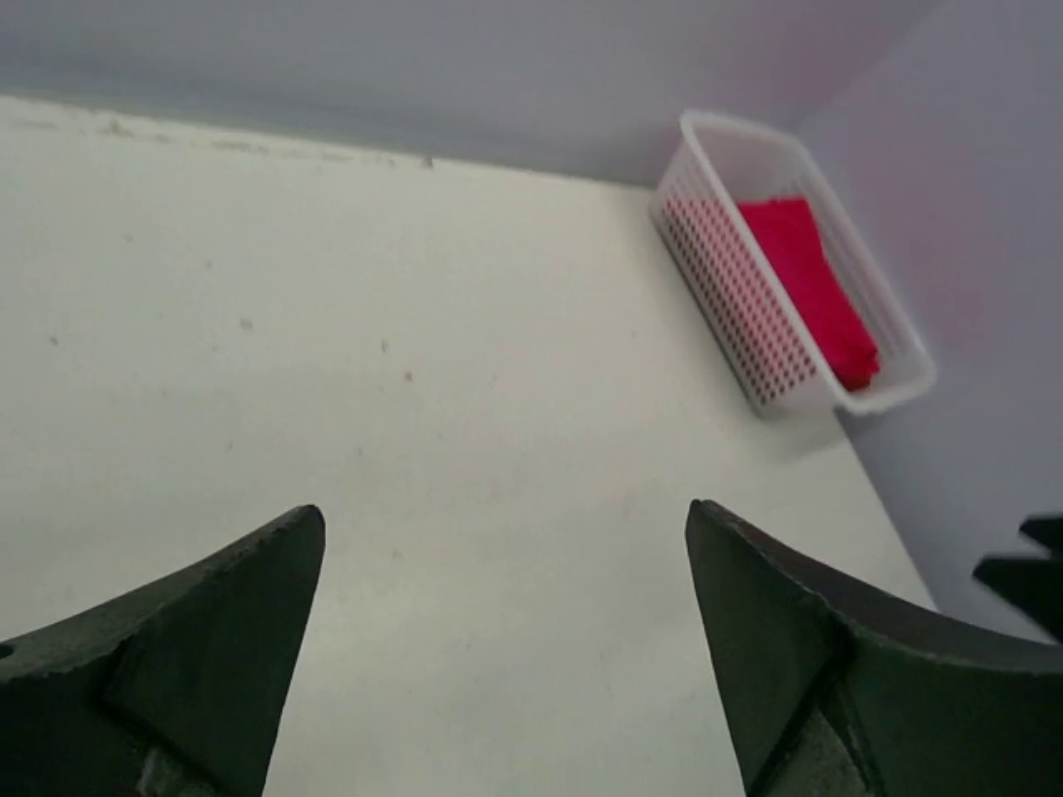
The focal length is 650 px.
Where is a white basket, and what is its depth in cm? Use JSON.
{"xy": [728, 161], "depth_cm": 74.0}
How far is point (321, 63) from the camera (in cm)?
46.7
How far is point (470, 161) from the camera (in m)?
0.603
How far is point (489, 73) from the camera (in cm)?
53.8
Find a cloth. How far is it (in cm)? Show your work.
Pixel: (781, 223)
Opposite edges: (770, 200), (871, 376)
Apparent size = √((871 - 770)² + (376 - 200)²) = 203 px
Physical size ≈ 24.4 cm
Depth = focal length × physical size / apparent size = 650 × 24.4 / 203 = 78.1 cm
